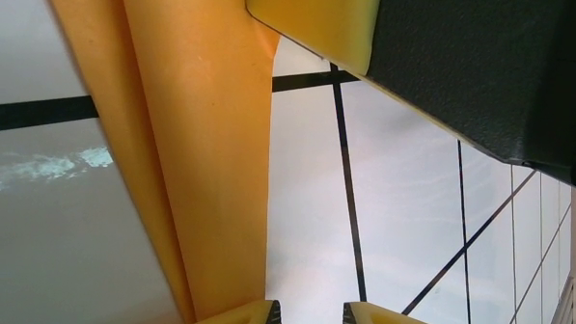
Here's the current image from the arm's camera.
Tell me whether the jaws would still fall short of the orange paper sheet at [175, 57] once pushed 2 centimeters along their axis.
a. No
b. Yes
a
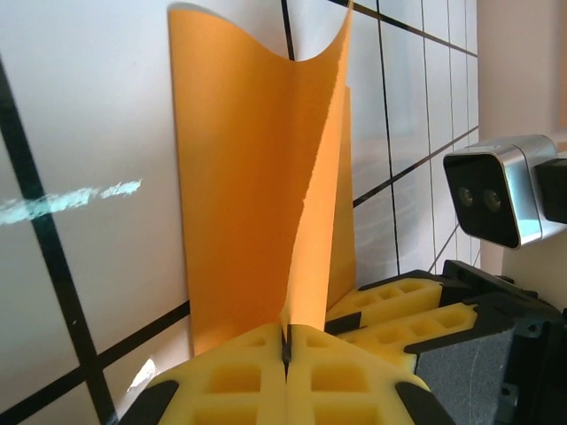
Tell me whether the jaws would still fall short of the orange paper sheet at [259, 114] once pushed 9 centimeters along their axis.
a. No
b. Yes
a
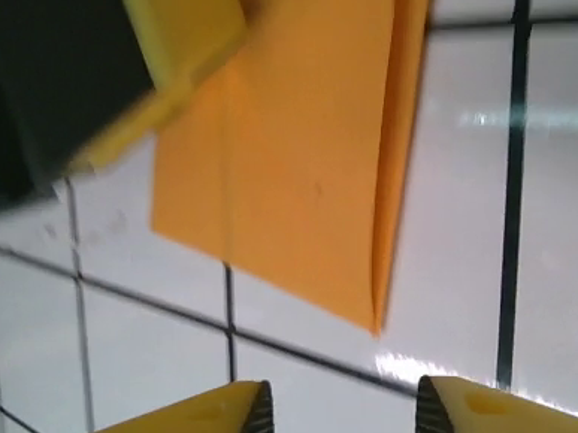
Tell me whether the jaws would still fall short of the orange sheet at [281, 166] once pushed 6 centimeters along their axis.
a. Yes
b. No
a
